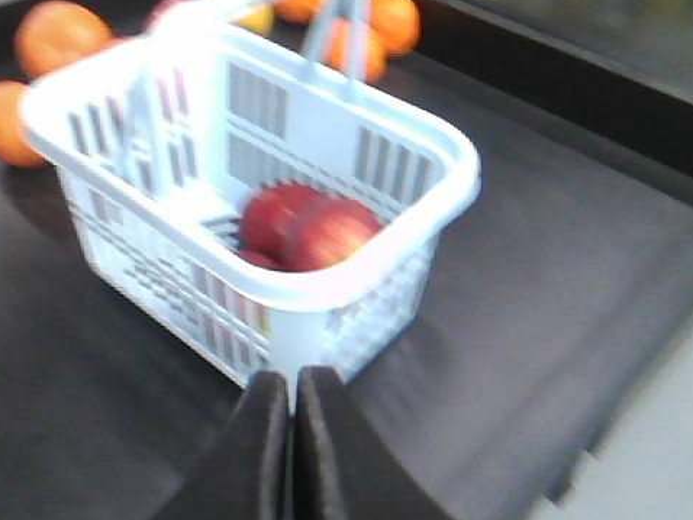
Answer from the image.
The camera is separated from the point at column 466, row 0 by 828mm.
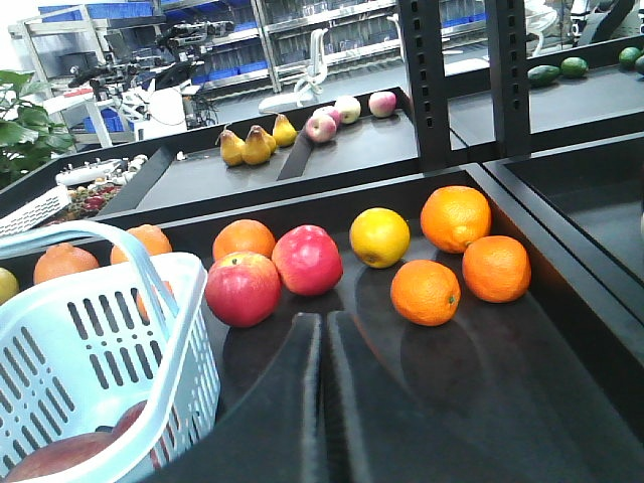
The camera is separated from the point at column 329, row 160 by 1264mm.
